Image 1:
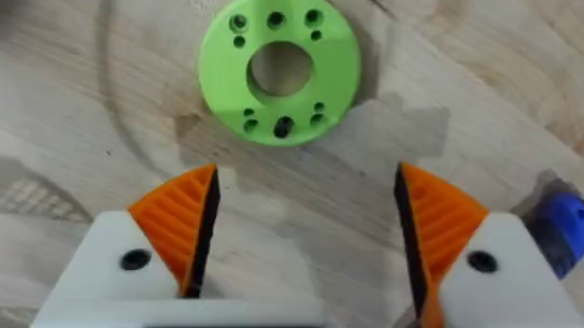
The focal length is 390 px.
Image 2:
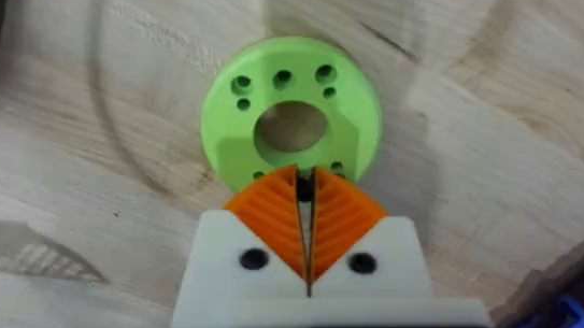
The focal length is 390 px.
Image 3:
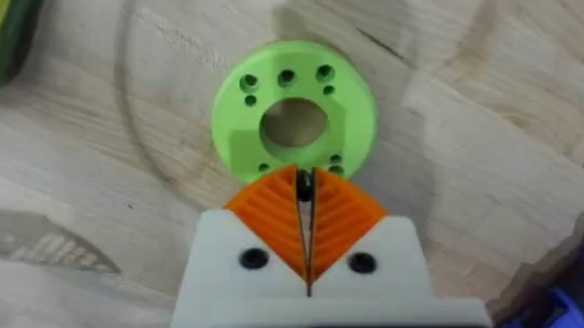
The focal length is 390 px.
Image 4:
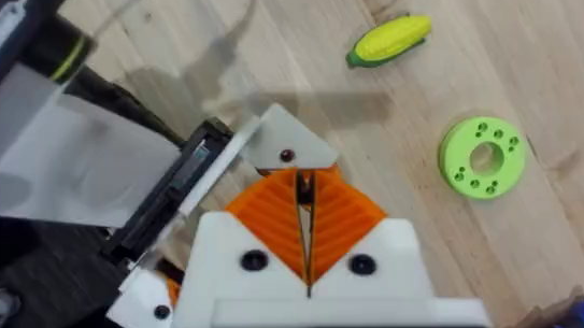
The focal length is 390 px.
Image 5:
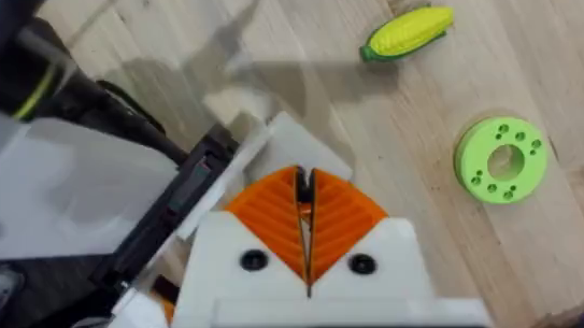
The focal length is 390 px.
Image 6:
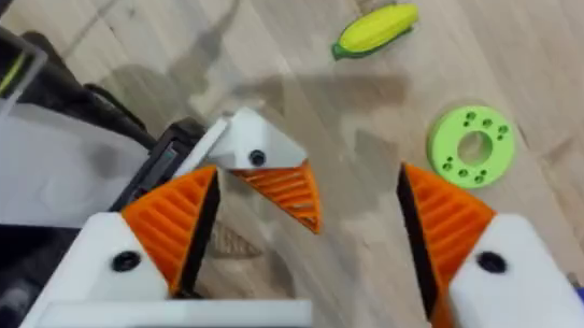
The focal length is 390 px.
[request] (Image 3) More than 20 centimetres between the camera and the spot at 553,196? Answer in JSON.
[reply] {"result": true}
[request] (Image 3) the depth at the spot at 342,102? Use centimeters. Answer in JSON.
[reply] {"result_cm": 20.1}
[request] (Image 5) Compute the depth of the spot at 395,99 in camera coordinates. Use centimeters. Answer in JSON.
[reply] {"result_cm": 39.1}
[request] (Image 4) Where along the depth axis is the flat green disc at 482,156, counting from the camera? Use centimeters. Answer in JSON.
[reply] {"result_cm": 42.9}
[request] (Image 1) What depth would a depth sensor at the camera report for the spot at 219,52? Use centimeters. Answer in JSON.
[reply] {"result_cm": 20.4}
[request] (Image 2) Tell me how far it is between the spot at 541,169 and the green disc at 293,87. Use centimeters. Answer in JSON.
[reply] {"result_cm": 15.7}
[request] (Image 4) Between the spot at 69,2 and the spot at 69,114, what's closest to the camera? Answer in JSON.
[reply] {"result": "spot at 69,114"}
